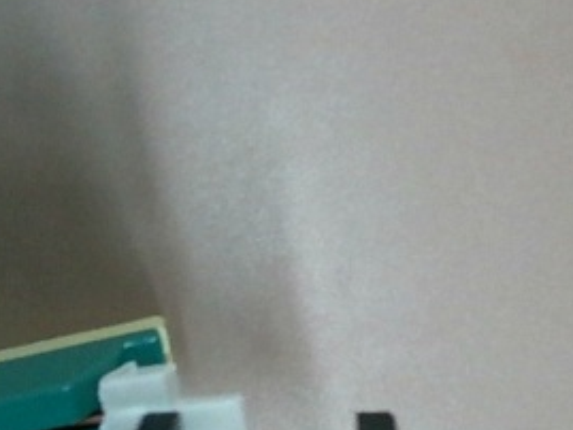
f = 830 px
The estimated depth of the surface at (x=35, y=182) from the camera is 21 centimeters.
Comparing the surface at (x=567, y=103) and the surface at (x=128, y=360), the smaller distance from the camera belongs to the surface at (x=128, y=360).
From the lens, the surface at (x=433, y=1) is about 23 centimeters away.
